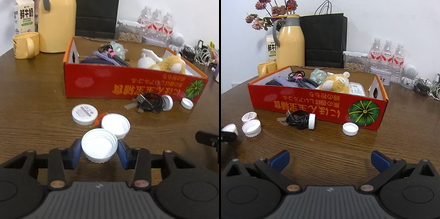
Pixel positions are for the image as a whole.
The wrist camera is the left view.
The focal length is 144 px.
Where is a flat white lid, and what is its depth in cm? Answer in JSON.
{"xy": [84, 113], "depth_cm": 22.2}
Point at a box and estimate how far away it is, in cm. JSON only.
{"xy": [135, 86], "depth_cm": 26.0}
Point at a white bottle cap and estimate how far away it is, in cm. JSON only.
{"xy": [99, 147], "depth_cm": 13.9}
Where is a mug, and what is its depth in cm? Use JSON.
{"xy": [25, 45], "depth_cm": 38.2}
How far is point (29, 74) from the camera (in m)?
0.330
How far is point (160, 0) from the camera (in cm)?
54.3
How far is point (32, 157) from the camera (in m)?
0.085
